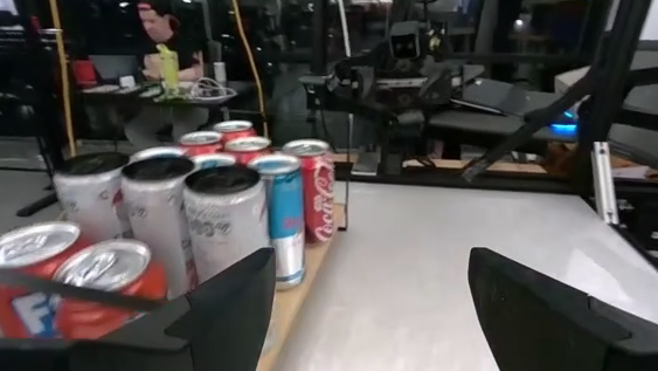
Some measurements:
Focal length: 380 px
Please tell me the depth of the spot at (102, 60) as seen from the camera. Measured from the camera, the spot at (102, 60) is 252.5 cm away.
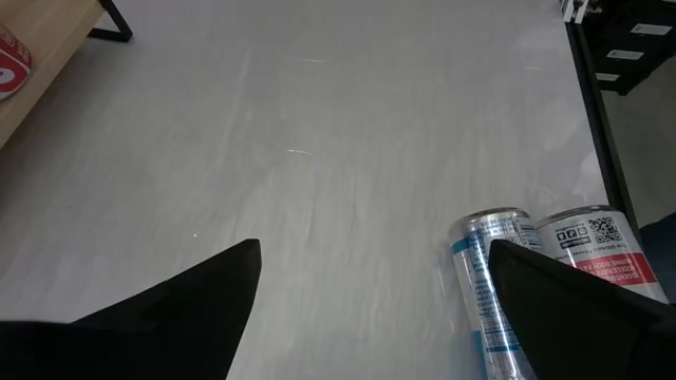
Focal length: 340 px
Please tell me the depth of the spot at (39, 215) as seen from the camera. Measured from the camera, the spot at (39, 215) is 25.2 cm away.
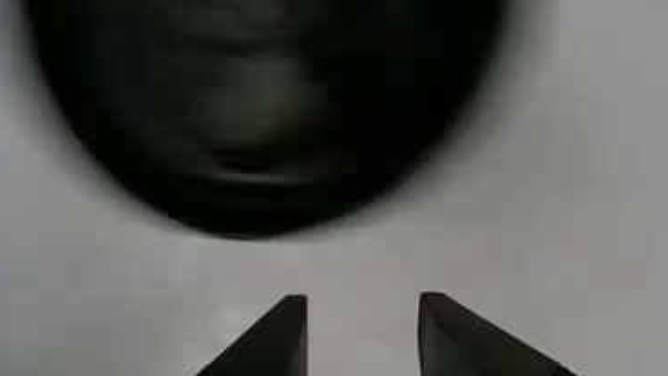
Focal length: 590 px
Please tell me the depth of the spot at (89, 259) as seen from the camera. Measured from the camera, the spot at (89, 259) is 23.2 cm away.
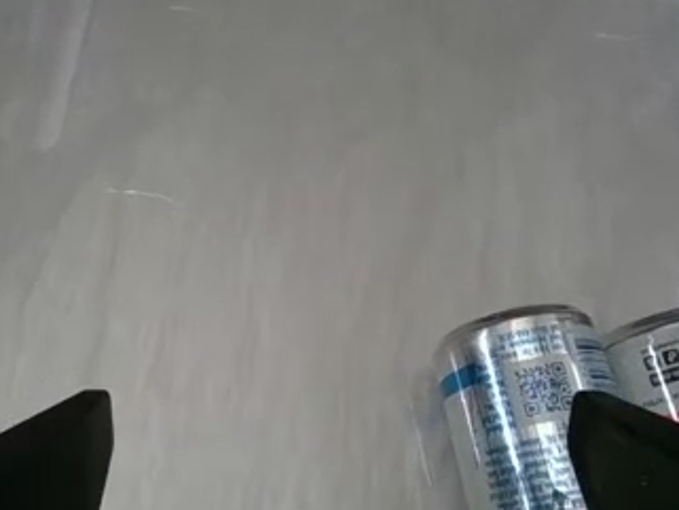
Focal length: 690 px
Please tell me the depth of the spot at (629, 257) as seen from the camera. Measured from the camera, the spot at (629, 257) is 29.4 cm away.
